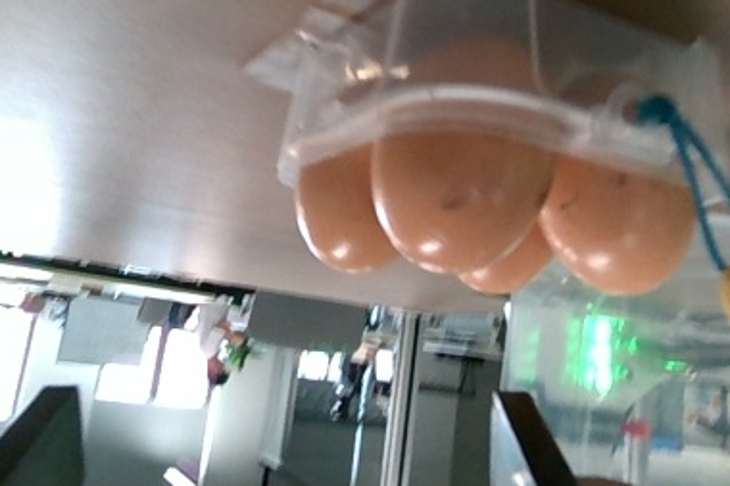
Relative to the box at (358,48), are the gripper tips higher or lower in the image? Lower.
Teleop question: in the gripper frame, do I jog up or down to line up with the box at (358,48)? Up.
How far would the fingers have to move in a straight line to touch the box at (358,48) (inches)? Approx. 3.5 inches.
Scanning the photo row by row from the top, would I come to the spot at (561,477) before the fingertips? No.
